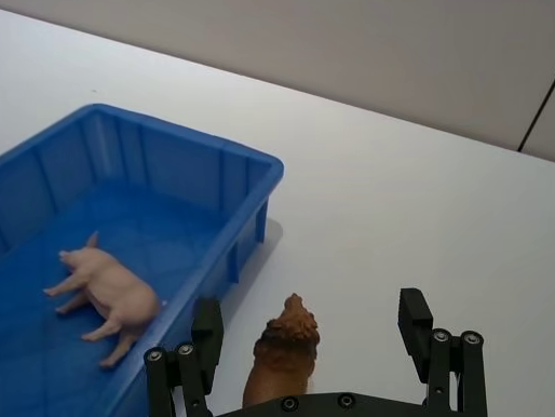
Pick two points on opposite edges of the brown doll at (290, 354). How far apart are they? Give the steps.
Physical size ≈ 3.4 cm
Opposite edges: (254, 346), (316, 361)
Apparent size = sqrt((316 - 254)^2 + (361 - 346)^2) = 64 px
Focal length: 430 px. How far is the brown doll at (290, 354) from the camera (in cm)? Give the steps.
Depth = focal length * physical size / apparent size = 430 * 3.4 / 64 = 22.8 cm
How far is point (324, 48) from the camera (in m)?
0.535
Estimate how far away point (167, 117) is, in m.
0.485
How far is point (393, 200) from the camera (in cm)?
41.9
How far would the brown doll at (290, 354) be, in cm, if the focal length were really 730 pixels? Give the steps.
Depth = focal length * physical size / apparent size = 730 * 3.4 / 64 = 38.8 cm
